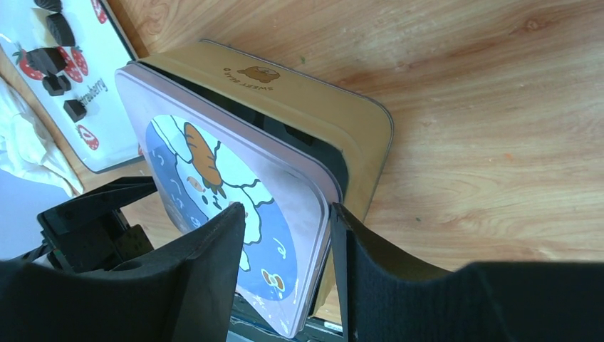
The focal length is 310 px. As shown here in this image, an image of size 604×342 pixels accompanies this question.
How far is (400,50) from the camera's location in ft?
0.547

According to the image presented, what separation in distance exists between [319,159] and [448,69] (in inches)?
3.26

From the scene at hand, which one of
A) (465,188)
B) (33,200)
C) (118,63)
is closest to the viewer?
(465,188)

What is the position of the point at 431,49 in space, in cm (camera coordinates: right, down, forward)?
(6.9, -6.2, 15.8)

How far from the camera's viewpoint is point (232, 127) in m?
0.164

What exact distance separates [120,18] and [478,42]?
1.021ft

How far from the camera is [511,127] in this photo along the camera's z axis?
15.5cm

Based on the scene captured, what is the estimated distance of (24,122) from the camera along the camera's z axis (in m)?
0.583

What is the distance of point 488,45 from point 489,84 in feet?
0.061

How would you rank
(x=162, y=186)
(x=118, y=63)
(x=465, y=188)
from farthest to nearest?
(x=118, y=63), (x=162, y=186), (x=465, y=188)

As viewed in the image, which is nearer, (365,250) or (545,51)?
(365,250)

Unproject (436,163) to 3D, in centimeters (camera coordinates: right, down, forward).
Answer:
(8.4, -0.4, 18.7)

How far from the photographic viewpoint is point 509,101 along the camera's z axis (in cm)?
15.0

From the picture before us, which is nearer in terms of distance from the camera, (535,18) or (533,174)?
(535,18)

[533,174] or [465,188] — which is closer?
[533,174]

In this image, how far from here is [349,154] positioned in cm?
15.3

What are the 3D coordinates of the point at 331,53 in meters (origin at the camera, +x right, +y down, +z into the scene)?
(0.020, -0.072, 0.190)

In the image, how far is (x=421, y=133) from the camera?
184mm

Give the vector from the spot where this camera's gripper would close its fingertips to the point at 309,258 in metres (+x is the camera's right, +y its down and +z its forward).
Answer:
(0.012, 0.031, 0.024)

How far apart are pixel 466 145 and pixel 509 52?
5.2 cm

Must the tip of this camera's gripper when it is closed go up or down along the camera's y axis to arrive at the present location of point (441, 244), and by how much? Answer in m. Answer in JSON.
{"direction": "down", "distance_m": 0.034}

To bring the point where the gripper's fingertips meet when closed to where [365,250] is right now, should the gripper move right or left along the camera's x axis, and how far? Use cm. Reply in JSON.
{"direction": "right", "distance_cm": 2.4}

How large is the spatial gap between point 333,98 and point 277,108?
0.129ft

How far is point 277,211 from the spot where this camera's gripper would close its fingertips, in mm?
25

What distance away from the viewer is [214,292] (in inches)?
3.81

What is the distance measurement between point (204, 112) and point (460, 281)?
0.159 m

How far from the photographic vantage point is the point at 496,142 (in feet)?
0.533
